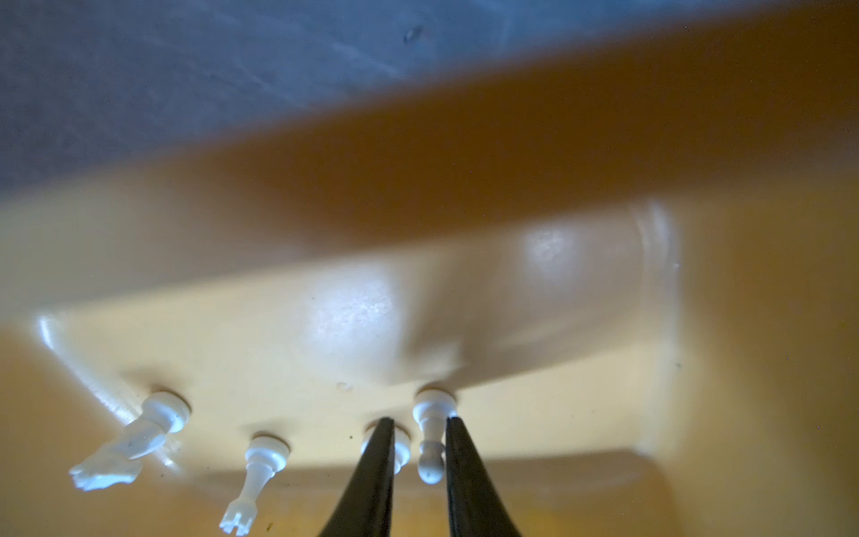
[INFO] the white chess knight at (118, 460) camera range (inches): 4.2
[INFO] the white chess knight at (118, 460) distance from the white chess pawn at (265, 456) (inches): 1.9
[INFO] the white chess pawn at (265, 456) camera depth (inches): 5.0
